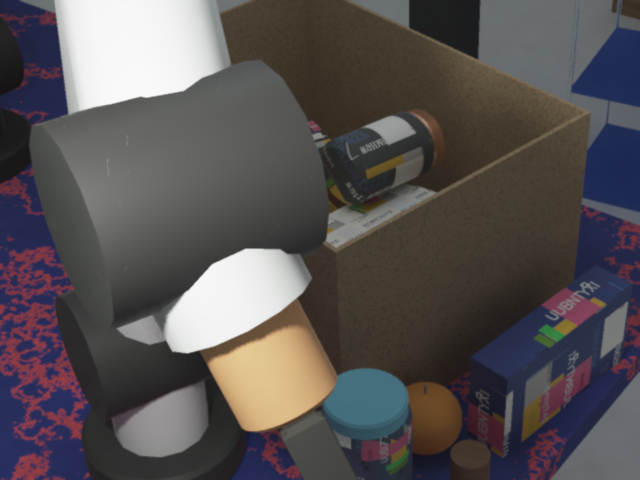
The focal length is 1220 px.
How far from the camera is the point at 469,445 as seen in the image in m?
0.952

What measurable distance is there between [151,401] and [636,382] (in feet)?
4.683

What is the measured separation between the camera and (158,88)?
59.4cm

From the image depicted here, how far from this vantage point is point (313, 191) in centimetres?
59.4

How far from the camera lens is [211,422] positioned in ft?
3.457

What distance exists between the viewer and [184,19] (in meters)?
0.615

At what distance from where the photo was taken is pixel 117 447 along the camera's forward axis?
103.5 cm

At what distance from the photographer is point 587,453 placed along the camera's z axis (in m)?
2.082

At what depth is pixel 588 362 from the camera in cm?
109.4

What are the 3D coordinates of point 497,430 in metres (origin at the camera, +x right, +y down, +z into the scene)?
(0.151, 0.162, 1.040)

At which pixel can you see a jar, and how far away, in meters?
(372, 423), 0.880 meters

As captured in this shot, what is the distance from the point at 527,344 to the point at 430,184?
0.319 meters

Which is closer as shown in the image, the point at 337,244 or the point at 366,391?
the point at 366,391

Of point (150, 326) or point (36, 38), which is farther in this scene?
point (36, 38)

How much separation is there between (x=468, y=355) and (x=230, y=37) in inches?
17.01

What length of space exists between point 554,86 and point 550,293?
1.999 m

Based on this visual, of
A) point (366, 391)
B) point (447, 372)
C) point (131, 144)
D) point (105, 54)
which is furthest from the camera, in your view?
point (447, 372)

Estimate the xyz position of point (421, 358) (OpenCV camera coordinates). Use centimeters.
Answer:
(9.0, 10.5, 107.9)
